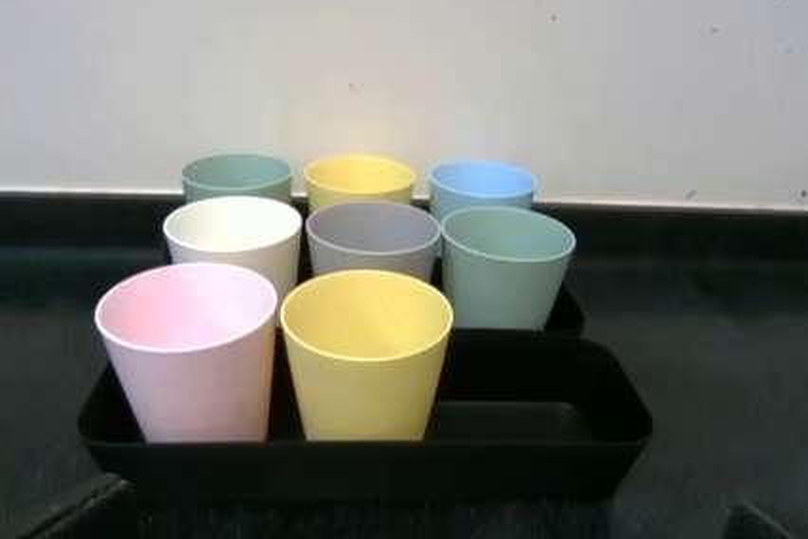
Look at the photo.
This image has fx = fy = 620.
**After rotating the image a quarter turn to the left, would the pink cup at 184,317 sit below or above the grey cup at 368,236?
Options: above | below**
below

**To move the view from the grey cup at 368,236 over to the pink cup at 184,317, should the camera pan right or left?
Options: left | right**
left

